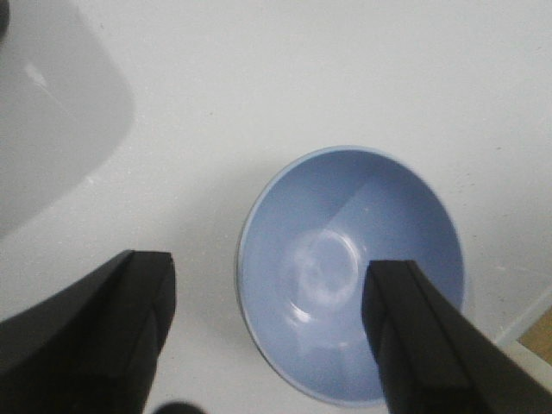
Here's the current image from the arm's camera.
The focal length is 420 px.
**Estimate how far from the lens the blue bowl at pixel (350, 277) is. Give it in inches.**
11.6 in

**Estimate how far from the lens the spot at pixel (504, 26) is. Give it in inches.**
13.5 in

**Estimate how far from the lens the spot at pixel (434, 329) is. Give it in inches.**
3.3 in

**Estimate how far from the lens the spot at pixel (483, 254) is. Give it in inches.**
12.3 in

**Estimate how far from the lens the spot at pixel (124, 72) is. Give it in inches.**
12.0 in

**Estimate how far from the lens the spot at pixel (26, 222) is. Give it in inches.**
11.0 in

